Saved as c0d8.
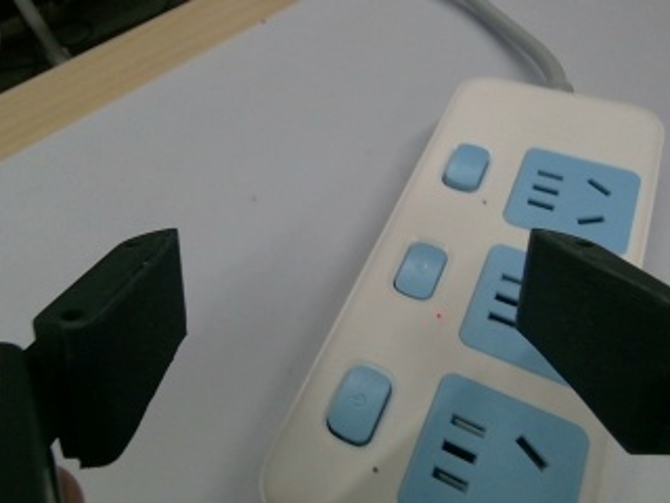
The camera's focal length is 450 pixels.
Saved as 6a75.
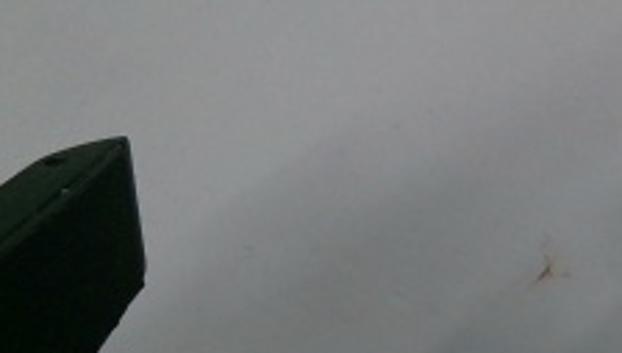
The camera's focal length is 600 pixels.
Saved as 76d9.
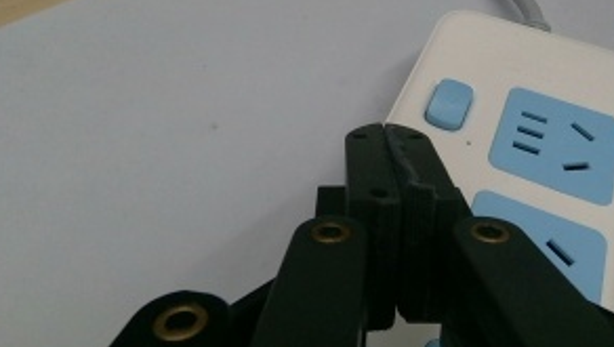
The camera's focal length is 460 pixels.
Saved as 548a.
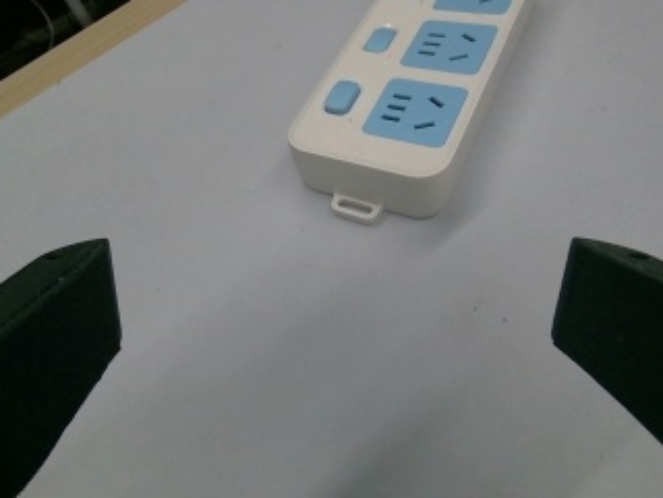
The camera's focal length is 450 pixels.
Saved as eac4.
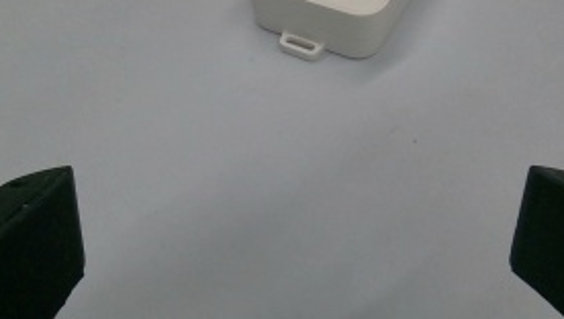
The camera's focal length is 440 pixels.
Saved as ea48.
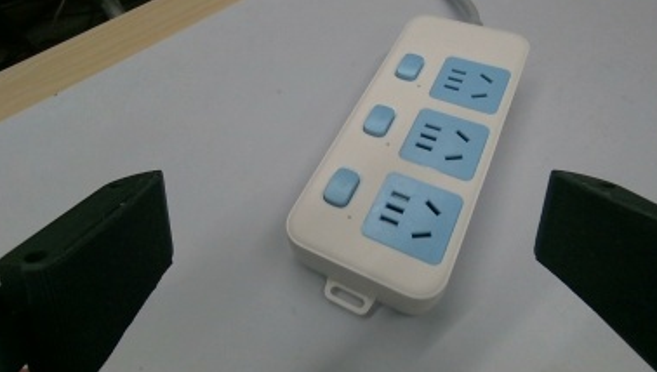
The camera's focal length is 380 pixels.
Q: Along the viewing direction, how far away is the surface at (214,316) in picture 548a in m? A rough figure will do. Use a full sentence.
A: The scene depth at the surface at (214,316) in picture 548a is 0.19 meters.
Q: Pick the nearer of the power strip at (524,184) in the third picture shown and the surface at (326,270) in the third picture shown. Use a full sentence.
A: Of the power strip at (524,184) in the third picture shown and the surface at (326,270) in the third picture shown, the camera is closer to the surface at (326,270) in the third picture shown.
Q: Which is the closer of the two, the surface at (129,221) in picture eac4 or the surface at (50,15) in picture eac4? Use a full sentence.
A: From the camera's viewpoint, the closer of the surface at (129,221) in picture eac4 and the surface at (50,15) in picture eac4 is the surface at (129,221) in picture eac4.
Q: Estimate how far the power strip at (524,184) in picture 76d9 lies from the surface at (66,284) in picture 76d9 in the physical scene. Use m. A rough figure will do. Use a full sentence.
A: distance from the surface at (66,284) in picture 76d9 to the power strip at (524,184) in picture 76d9 is roughly 0.14 meters
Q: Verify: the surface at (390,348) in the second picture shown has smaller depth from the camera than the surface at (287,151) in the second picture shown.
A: Yep.
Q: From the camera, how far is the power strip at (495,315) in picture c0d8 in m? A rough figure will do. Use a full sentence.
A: The estimated depth of the power strip at (495,315) in picture c0d8 from the camera is 0.12 meters.
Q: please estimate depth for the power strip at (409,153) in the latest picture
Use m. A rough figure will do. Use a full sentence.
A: The camera sees the power strip at (409,153) in the latest picture at a depth of 0.18 meters.
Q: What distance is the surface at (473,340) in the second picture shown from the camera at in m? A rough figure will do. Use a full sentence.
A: Measured from the camera, the surface at (473,340) in the second picture shown is 0.14 meters away.
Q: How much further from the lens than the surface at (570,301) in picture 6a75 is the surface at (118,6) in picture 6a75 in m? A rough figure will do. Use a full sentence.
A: The surface at (118,6) in picture 6a75 is farther from the camera than the surface at (570,301) in picture 6a75 by 0.08 meters.
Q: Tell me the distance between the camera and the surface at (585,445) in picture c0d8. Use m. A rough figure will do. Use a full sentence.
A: The distance between the lens and the surface at (585,445) in picture c0d8 is 0.11 meters.
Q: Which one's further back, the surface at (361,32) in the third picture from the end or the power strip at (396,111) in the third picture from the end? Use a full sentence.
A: Of the surface at (361,32) in the third picture from the end and the power strip at (396,111) in the third picture from the end, the one farther from the camera is the surface at (361,32) in the third picture from the end.
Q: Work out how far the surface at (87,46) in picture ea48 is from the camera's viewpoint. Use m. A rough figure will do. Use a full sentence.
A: From where the picture was taken, the surface at (87,46) in picture ea48 is about 0.31 meters away.
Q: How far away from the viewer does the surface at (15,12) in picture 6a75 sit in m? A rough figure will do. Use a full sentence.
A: The depth of the surface at (15,12) in picture 6a75 is 0.23 meters.
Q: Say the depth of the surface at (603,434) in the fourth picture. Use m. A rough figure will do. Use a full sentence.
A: The surface at (603,434) in the fourth picture sits 0.14 meters from the camera.
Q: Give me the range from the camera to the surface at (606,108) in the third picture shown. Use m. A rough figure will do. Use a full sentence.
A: The camera is separated from the surface at (606,108) in the third picture shown by 0.13 meters.
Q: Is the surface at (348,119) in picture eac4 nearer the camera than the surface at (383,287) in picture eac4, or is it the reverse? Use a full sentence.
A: When the surface at (348,119) in picture eac4 and the surface at (383,287) in picture eac4 are compared by distance to the camera, the closer is the surface at (383,287) in picture eac4.
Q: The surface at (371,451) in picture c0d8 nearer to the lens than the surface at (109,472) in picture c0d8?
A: Yep.
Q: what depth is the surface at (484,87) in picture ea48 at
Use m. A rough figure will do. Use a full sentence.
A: The estimated depth of the surface at (484,87) in picture ea48 from the camera is 0.20 meters.
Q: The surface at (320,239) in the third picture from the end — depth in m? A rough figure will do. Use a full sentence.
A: Relative to the camera, the surface at (320,239) in the third picture from the end sits at a depth of 0.20 meters.
